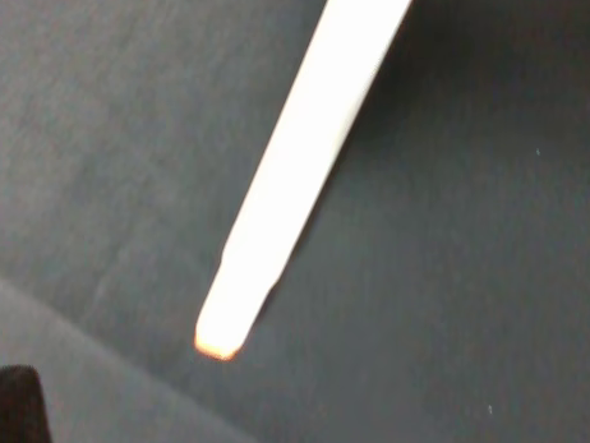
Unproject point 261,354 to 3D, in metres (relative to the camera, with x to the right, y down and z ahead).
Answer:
(-0.010, 0.038, 0.223)

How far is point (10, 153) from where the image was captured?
0.674 feet

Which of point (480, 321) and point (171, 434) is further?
point (171, 434)

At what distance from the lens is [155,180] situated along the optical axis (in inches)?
7.95

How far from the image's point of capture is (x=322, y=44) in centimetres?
16.7

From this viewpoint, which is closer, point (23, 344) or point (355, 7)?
point (355, 7)

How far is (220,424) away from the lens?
238 millimetres

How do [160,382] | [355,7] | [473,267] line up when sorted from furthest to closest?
[160,382] > [473,267] > [355,7]

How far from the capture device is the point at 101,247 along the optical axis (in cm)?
21.4

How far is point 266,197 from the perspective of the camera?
0.606 ft

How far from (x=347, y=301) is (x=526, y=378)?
0.178 feet

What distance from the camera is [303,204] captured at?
0.185m

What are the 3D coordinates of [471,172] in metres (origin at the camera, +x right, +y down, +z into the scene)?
(0.043, -0.012, 0.187)

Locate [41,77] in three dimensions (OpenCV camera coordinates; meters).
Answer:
(-0.062, -0.035, 0.194)

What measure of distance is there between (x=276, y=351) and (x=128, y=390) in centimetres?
4.9

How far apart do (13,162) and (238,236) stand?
2.49 inches

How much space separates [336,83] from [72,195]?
8.1 centimetres

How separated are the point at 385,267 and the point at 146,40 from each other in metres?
0.082

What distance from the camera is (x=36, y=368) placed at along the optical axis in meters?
0.238

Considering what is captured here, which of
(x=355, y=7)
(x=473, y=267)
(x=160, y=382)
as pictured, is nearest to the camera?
(x=355, y=7)

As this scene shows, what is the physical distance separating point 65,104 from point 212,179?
0.040 meters

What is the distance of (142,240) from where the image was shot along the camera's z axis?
0.693ft

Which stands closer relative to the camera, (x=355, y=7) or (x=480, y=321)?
(x=355, y=7)
